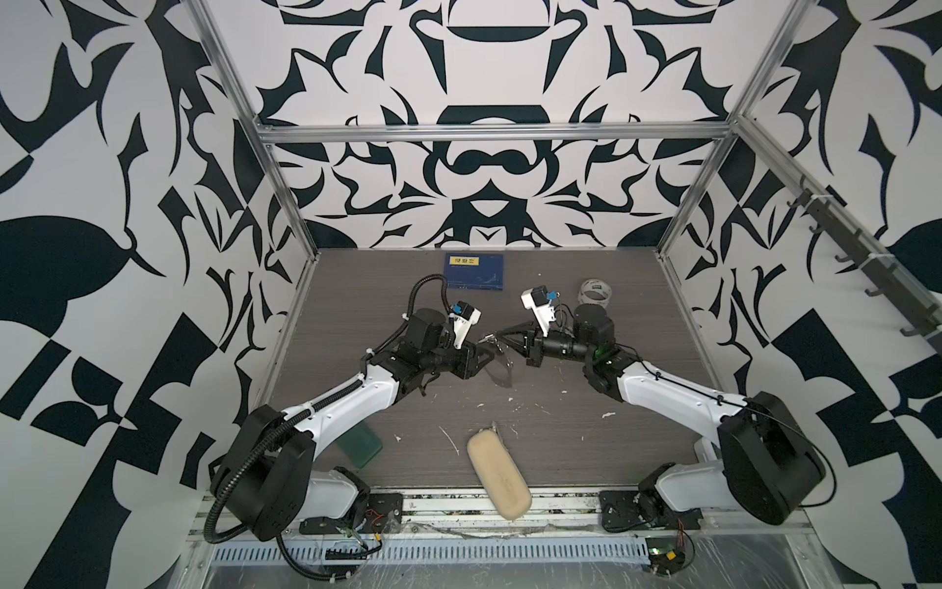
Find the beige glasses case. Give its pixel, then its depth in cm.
(503, 475), 76.2 cm
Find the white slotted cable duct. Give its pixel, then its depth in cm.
(464, 549), 71.7 cm
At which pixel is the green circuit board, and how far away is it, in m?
(663, 552), 0.722 m
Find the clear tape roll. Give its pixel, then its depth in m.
(590, 291), 1.122 m
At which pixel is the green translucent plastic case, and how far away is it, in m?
(362, 444), 0.831 m
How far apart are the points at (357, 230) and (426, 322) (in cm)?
68.5
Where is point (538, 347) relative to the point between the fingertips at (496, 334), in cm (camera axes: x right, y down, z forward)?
7.4, 1.5, -7.8
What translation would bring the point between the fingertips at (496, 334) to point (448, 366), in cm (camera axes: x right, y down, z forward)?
-9.7, 5.8, -4.3
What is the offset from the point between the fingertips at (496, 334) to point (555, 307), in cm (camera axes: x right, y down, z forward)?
11.0, -5.8, -5.4
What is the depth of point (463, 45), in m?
0.808
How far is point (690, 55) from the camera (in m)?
0.830
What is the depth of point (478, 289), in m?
1.125
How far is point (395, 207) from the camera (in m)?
1.147
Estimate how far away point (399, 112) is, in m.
0.922
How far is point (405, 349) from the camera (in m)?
0.667
